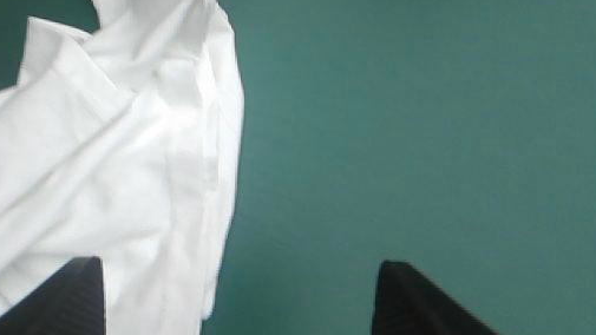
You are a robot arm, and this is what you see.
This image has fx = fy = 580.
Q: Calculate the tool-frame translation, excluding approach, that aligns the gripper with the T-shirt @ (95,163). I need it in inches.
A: 3.5 inches to the left and 2.6 inches down.
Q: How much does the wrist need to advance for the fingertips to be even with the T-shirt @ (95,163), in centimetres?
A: Roughly 23.4 centimetres.
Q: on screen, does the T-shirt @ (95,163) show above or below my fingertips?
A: Above.
